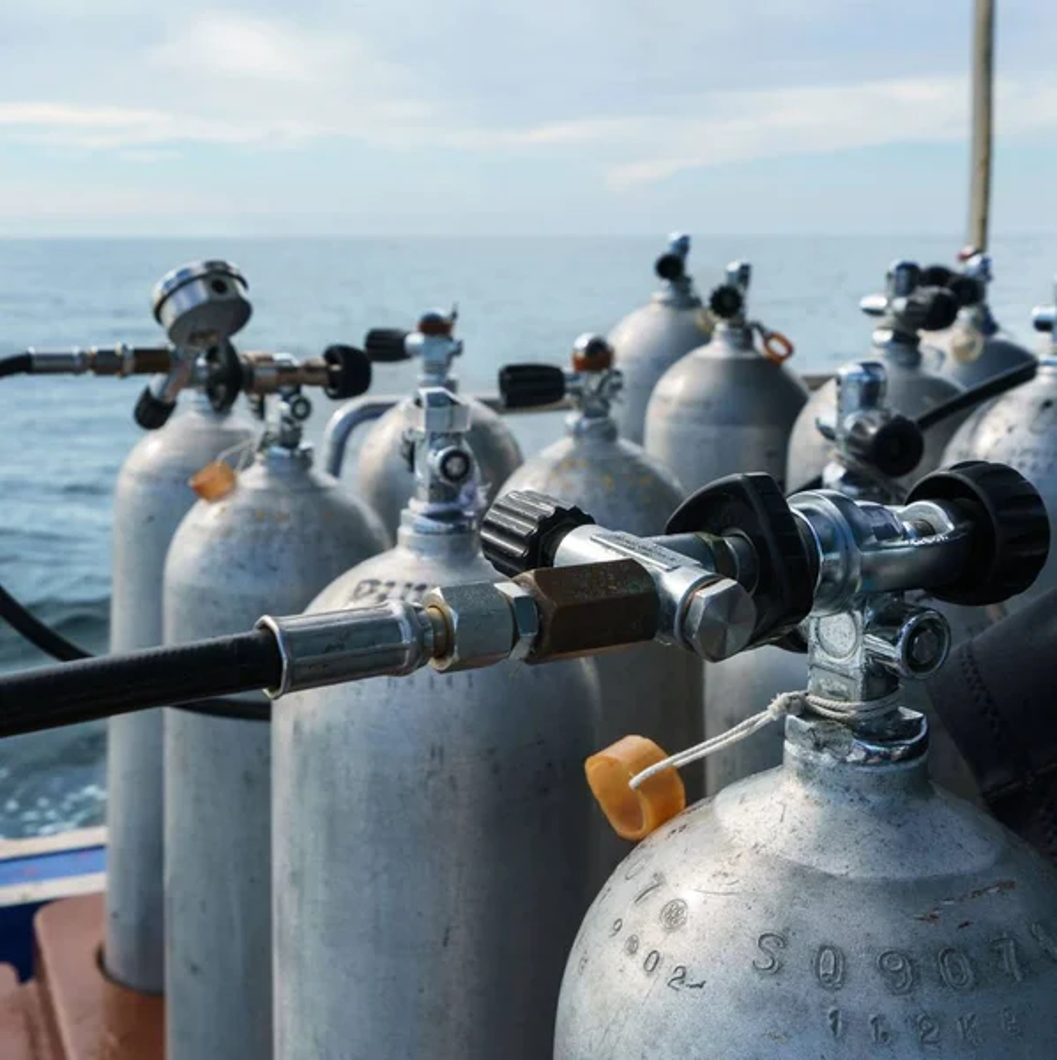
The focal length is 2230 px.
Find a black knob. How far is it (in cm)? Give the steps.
Location: (766, 539)
Opposite edges: (716, 481), (805, 617)
Apparent span = sqrt((805 - 716)^2 + (617 - 481)^2) = 163 px
Physical span: about 4.8 cm
Distance = focal length * physical span / apparent span = 2230 * 4.8 / 163 = 65.7 cm
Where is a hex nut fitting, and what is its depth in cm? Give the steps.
Location: (474, 624)
Opposite edges: (463, 585), (485, 665)
Apparent span = sqrt((485 - 463)^2 + (665 - 585)^2) = 83 px
Physical span: about 2.3 cm
Distance = focal length * physical span / apparent span = 2230 * 2.3 / 83 = 61.8 cm
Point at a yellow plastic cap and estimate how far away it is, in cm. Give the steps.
Location: (630, 799)
Opposite edges: (607, 748), (660, 825)
Apparent span = sqrt((660 - 607)^2 + (825 - 748)^2) = 93 px
Physical span: about 3.3 cm
Distance = focal length * physical span / apparent span = 2230 * 3.3 / 93 = 79.1 cm
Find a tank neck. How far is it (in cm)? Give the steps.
Location: (858, 755)
Opposite edges: (785, 753), (927, 757)
Apparent span = sqrt((927 - 785)^2 + (757 - 753)^2) = 142 px
Physical span: about 4.4 cm
Distance = focal length * physical span / apparent span = 2230 * 4.4 / 142 = 69.1 cm
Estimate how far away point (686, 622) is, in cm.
62.5
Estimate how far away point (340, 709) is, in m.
0.95
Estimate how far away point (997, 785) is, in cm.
82.6
